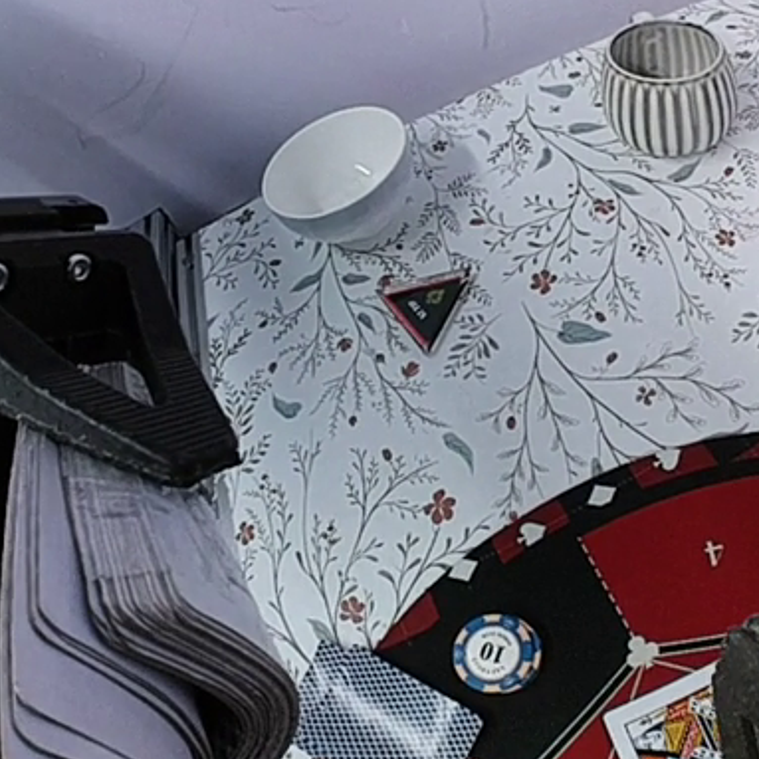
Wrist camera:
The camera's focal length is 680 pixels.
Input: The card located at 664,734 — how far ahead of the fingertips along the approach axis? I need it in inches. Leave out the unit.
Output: 3.7
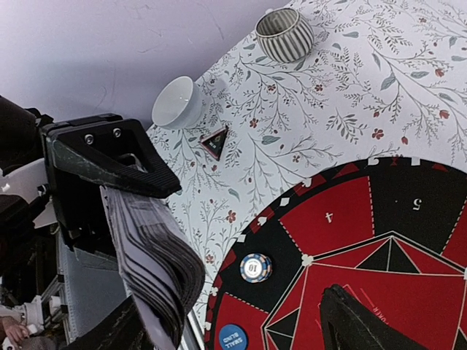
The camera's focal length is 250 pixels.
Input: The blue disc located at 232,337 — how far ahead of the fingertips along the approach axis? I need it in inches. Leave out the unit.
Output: 4.5
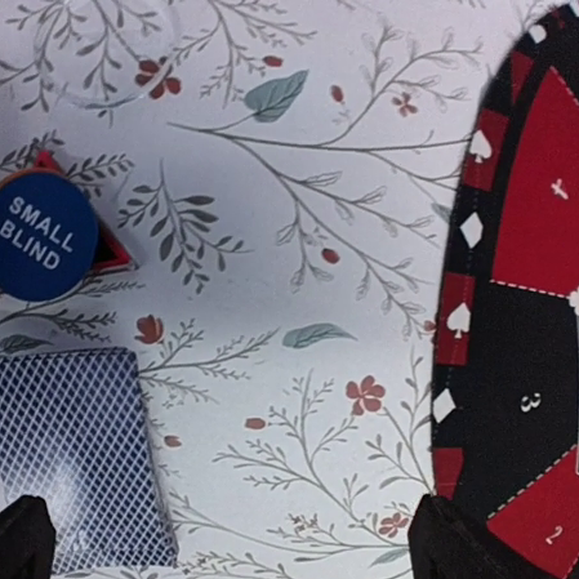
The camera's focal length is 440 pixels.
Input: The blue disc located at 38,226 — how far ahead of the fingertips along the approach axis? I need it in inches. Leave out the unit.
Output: 3.4
